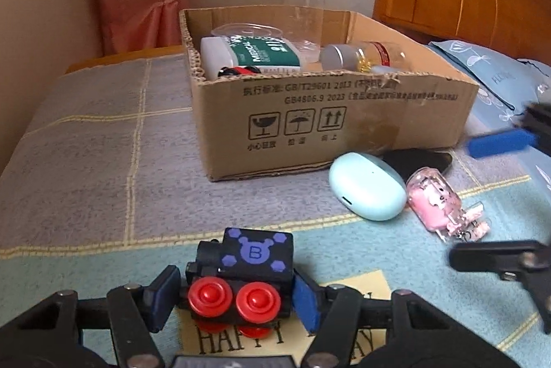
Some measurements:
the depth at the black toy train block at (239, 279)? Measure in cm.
13.1 cm

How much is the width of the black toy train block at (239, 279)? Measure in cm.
4.8 cm

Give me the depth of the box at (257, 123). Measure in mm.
183 mm

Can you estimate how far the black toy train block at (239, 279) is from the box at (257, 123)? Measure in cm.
9.7 cm

